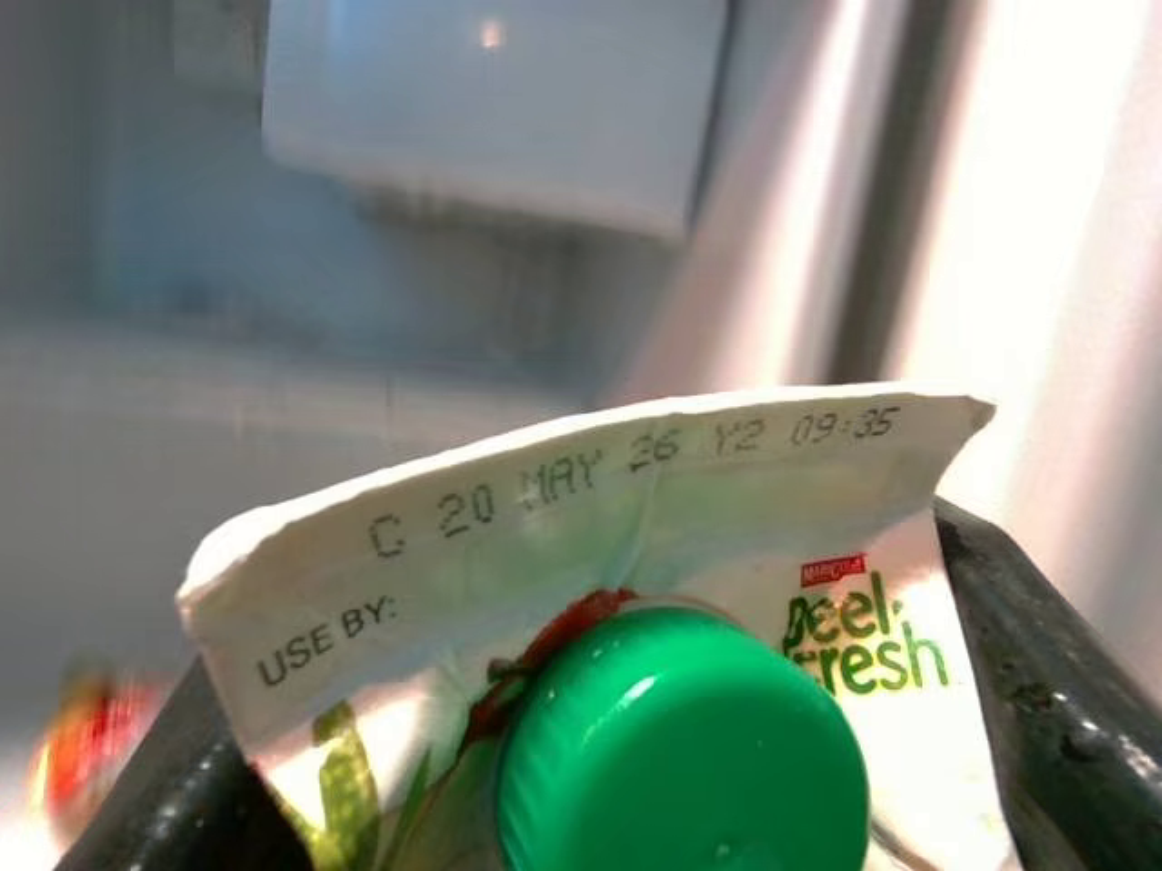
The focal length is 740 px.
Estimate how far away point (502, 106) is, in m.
0.29
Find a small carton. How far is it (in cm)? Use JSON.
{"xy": [618, 581], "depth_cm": 6.9}
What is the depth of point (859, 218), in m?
0.24
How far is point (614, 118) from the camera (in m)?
0.29
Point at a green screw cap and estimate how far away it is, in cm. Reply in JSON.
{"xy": [683, 761], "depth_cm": 5.9}
